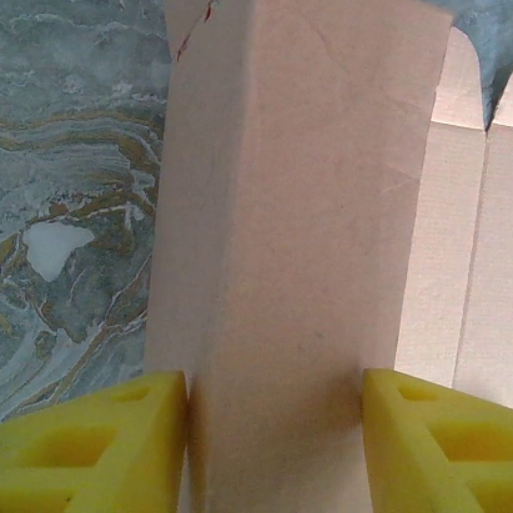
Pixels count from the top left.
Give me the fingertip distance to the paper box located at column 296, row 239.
3.3 cm
